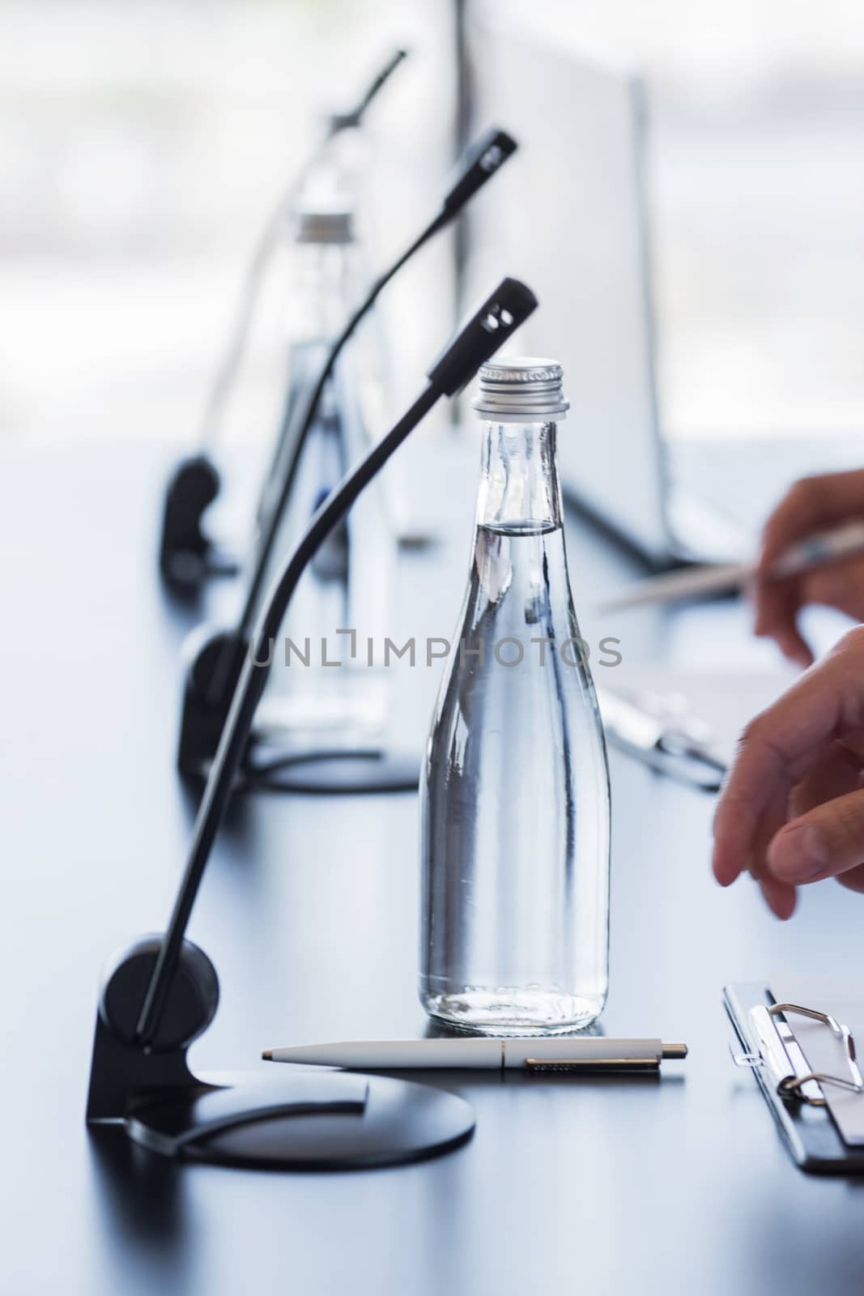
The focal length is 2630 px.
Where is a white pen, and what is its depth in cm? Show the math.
Location: (487, 1051)
Edges: (261, 1055), (686, 1051)
Size in the image = √((686 − 261)² + (1055 − 1051)²) = 425 px
Actual size ≈ 14.1 cm
Depth = focal length × actual size ÷ size in the image = 2630 × 14.1 ÷ 425 = 87.3 cm
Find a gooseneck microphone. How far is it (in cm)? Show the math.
Location: (184, 972)
Edges: (216, 1160), (508, 279)
Size in the image = √((508 − 216)² + (1160 − 279)²) = 928 px
Actual size ≈ 29.6 cm
Depth = focal length × actual size ÷ size in the image = 2630 × 29.6 ÷ 928 = 83.9 cm
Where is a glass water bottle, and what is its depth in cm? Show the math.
Location: (518, 753)
Edges: (513, 1033), (518, 360)
Size in the image = √((518 − 513)² + (1033 − 360)²) = 673 px
Actual size ≈ 22.7 cm
Depth = focal length × actual size ÷ size in the image = 2630 × 22.7 ÷ 673 = 88.7 cm
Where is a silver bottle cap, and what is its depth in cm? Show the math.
Location: (521, 390)
Edges: (479, 389), (563, 392)
Size in the image = √((563 − 479)² + (392 − 389)²) = 84 px
Actual size ≈ 2.7 cm
Depth = focal length × actual size ÷ size in the image = 2630 × 2.7 ÷ 84 = 84.5 cm
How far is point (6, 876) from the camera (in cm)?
106.4
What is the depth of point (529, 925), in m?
0.88
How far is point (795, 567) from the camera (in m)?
1.32
